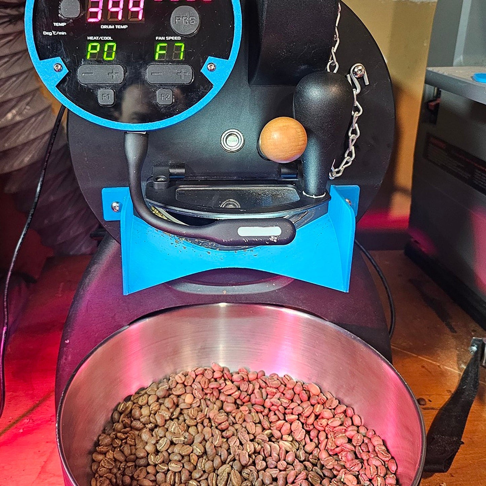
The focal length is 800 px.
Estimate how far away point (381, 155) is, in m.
0.660
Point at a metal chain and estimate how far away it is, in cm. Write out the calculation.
Location: (355, 114)
Edge pixels: (341, 175), (362, 64)
Size in pixels = √((362 - 341)² + (175 - 64)²) = 113 px
Real size ≈ 9.1 cm
Distance from the camera = focal length · real size / size in pixels = 800 · 9.1 / 113 = 64.4 cm
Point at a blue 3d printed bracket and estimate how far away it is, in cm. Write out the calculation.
Location: (191, 257)
Edge pixels: (123, 248), (352, 246)
Size in pixels = √((352 - 123)² + (248 - 246)²) = 229 px
Real size ≈ 18.6 cm
Distance from the camera = focal length · real size / size in pixels = 800 · 18.6 / 229 = 65.0 cm
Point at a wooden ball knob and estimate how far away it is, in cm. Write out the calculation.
Location: (283, 140)
Edge pixels: (260, 148), (305, 132)
Size in pixels = √((305 - 260)² + (148 - 132)²) = 48 px
Real size ≈ 3.5 cm
Distance from the camera = focal length · real size / size in pixels = 800 · 3.5 / 48 = 58.3 cm
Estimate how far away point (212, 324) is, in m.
0.695
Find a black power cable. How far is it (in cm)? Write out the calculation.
Location: (384, 285)
Edge pixels: (356, 239), (394, 332)
Size in pixels = √((394 - 356)² + (332 - 239)²) = 100 px
Real size ≈ 10.4 cm
Distance from the camera = focal length · real size / size in pixels = 800 · 10.4 / 100 = 83.2 cm
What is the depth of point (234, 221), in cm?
57.3
